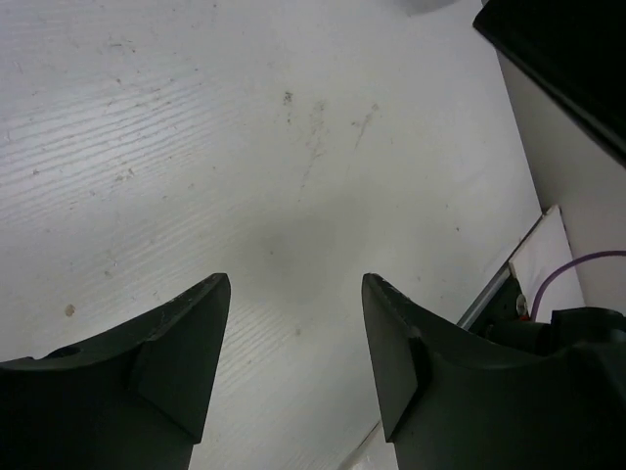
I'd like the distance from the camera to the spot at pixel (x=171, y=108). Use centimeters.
22.9

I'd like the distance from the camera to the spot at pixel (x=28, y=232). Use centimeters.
18.1

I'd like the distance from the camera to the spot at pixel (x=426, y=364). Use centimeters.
7.1

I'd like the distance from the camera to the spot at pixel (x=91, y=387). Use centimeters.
5.8

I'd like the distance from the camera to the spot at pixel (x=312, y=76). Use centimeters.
30.0

